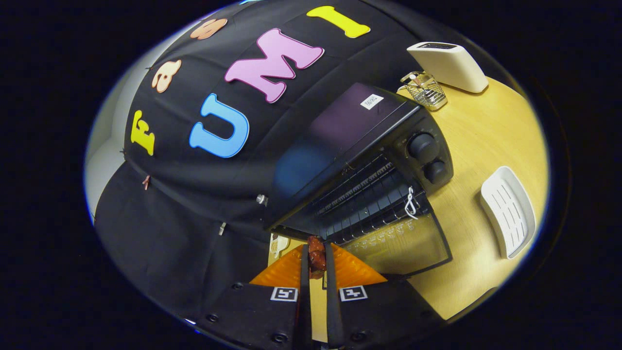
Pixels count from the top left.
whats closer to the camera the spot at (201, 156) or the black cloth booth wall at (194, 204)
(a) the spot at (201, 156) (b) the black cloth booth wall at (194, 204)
a

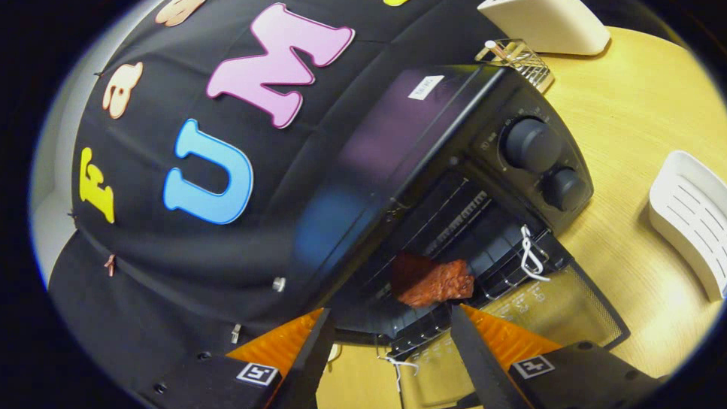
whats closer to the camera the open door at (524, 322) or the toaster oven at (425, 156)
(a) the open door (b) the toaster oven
b

